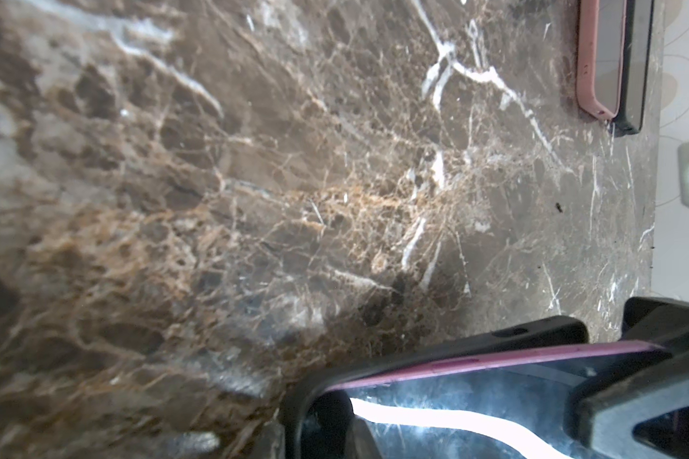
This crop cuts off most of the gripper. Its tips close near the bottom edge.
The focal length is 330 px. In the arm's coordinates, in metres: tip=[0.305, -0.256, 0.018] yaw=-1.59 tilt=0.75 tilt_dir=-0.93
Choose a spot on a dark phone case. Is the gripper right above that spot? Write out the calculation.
Dark phone case: pixel (625, 127)
Spot straight below the gripper: (309, 444)
Offset right in the picture ~ 0.381 m
Offset up in the picture ~ 0.159 m
Picture right, in the arm's axes = (cos(yaw), sin(yaw)) = (cos(-1.59), sin(-1.59)) = (-0.019, -1.000)
Picture up, in the arm's axes = (-sin(yaw), cos(yaw)) = (1.000, -0.019)
Move = offset right * picture right + offset up * picture up = 0.381 * (-0.019, -1.000) + 0.159 * (1.000, -0.019) = (0.152, -0.384) m
New position = tip + move = (0.305, -0.256) + (0.152, -0.384) = (0.457, -0.640) m
Distance to move = sqrt(0.152**2 + (-0.384)**2) = 0.413 m
Lined up (within 0.02 m)? 0.413 >= 0.02, so no
